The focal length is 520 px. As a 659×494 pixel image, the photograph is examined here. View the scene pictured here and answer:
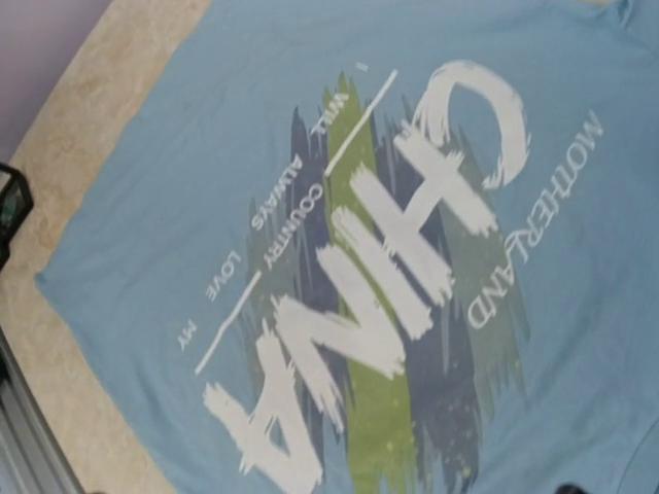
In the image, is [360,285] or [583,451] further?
[360,285]

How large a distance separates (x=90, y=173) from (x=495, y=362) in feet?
1.57

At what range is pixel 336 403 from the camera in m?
0.34

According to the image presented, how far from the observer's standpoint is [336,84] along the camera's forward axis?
421 millimetres

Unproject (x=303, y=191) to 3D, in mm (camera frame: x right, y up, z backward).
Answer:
(-17, 43, -406)

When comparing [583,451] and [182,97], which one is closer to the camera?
[583,451]

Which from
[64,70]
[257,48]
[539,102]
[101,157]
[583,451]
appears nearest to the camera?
[583,451]

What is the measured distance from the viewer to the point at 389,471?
0.31 meters

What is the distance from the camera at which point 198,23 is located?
54.7cm

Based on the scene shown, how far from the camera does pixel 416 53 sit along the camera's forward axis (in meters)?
0.39

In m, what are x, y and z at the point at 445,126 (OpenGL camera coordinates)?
(0.085, 0.086, -0.361)

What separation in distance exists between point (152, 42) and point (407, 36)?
0.33 m

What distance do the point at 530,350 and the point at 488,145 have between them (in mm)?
138

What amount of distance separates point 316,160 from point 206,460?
0.25 meters

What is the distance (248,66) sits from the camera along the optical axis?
1.579 ft

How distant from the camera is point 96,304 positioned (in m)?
0.49

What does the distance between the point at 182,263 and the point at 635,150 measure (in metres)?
0.36

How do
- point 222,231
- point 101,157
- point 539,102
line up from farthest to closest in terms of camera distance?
point 101,157
point 222,231
point 539,102

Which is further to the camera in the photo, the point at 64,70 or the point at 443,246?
the point at 64,70

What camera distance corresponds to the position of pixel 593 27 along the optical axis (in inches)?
12.82

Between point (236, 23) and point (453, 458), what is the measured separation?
449 millimetres

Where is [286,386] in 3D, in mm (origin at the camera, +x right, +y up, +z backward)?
(-27, -99, -366)

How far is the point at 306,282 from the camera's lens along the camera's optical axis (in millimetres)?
381
